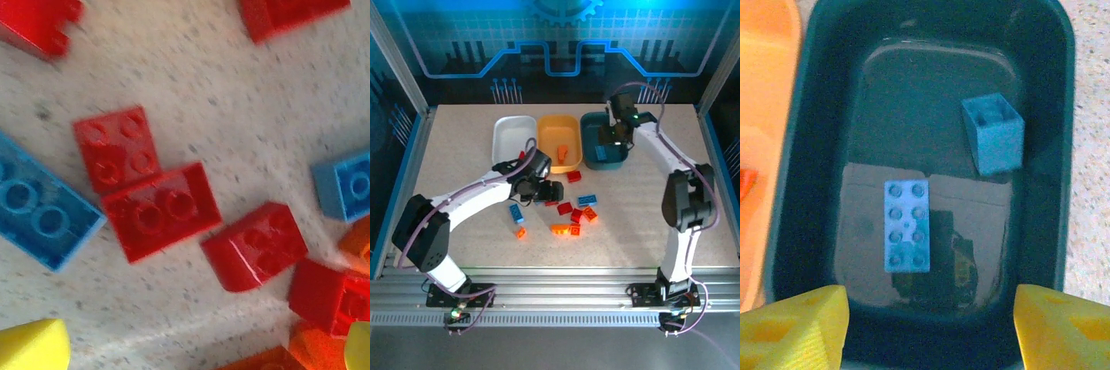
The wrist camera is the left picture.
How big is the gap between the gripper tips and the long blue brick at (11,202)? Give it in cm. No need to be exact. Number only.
10
